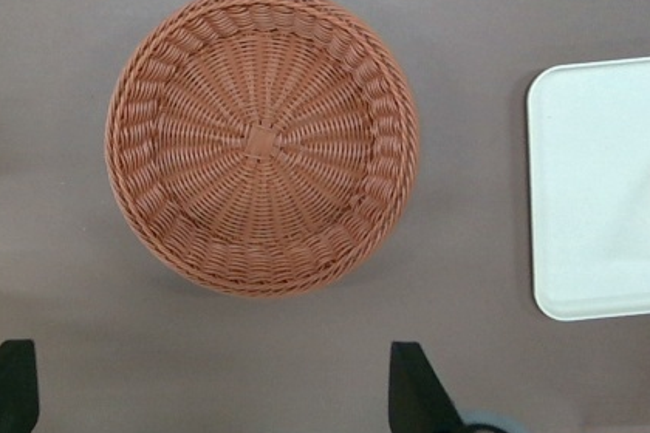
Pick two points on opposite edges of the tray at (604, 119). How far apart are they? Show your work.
True size: about 26.5 cm
Edge pixels: (639, 59), (648, 313)
Apparent size = sqrt((648 - 639)^2 + (313 - 59)^2) = 254 px
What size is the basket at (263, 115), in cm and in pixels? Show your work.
True size: about 29.2 cm
Edge pixels: (152, 251), (372, 31)
Apparent size = sqrt((372 - 152)^2 + (251 - 31)^2) = 311 px
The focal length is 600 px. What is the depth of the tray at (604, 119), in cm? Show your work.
Distance from the camera = focal length * true size / apparent size = 600 * 26.5 / 254 = 62.6 cm
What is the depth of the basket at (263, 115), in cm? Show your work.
Distance from the camera = focal length * true size / apparent size = 600 * 29.2 / 311 = 56.3 cm
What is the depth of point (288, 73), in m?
0.592
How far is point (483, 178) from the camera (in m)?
0.617
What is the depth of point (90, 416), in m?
0.664
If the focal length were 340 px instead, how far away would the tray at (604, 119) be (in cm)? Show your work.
Distance from the camera = focal length * true size / apparent size = 340 * 26.5 / 254 = 35.5 cm
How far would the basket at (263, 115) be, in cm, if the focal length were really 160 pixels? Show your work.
Distance from the camera = focal length * true size / apparent size = 160 * 29.2 / 311 = 15.0 cm
